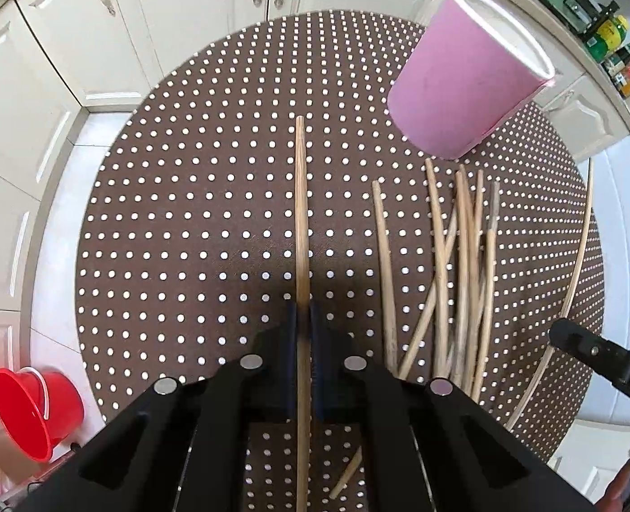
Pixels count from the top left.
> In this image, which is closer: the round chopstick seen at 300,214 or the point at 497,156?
Should be the round chopstick seen at 300,214.
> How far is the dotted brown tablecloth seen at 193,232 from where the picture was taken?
It's roughly 14.3 centimeters from the lens.
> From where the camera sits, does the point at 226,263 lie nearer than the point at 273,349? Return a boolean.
False
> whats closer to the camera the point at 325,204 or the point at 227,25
That would be the point at 325,204.
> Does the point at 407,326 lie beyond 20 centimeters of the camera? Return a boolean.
False
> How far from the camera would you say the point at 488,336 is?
Roughly 15.7 centimeters.
